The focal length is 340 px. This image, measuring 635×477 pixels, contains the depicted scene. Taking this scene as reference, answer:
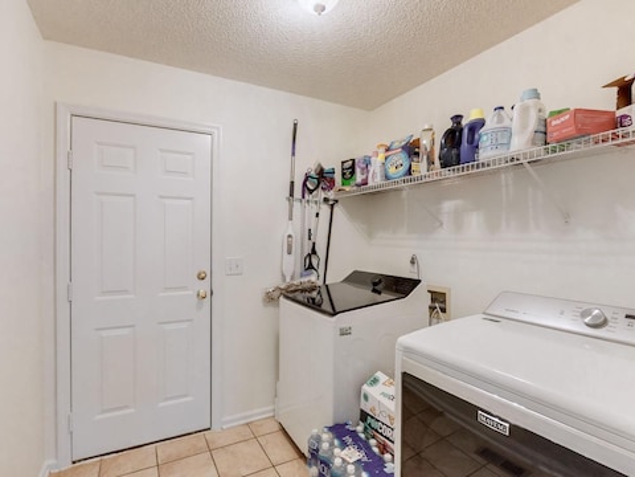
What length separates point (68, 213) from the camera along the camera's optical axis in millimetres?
1727

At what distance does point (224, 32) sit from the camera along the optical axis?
1683mm

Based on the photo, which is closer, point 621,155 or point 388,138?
point 621,155

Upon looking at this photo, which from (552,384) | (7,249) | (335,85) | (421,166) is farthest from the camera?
(335,85)

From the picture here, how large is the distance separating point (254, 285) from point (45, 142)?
4.72 feet

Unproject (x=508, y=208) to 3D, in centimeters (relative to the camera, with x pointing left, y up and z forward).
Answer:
(-95, 15, 179)

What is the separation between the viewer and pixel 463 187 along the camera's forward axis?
2011mm

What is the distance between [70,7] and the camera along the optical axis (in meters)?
1.45

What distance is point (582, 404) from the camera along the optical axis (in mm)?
777

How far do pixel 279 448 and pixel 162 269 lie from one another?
1285 mm

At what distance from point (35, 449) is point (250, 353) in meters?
1.20

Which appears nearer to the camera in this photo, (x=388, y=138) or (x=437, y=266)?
(x=437, y=266)

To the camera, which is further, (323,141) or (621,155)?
(323,141)

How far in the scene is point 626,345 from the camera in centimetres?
114

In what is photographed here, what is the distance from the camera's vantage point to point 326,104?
2583mm

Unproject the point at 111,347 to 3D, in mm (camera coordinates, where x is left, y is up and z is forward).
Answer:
(1194, -631, 1850)

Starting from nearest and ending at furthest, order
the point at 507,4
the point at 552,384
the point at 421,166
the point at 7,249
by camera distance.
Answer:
the point at 552,384 → the point at 7,249 → the point at 507,4 → the point at 421,166

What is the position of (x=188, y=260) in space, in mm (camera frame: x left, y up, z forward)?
(823, -138, 2067)

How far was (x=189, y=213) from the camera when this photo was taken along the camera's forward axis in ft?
6.78

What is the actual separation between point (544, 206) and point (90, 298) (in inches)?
93.4

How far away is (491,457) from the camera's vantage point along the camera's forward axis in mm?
917

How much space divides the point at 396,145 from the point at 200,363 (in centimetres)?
183

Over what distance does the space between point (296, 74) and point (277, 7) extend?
0.63 meters
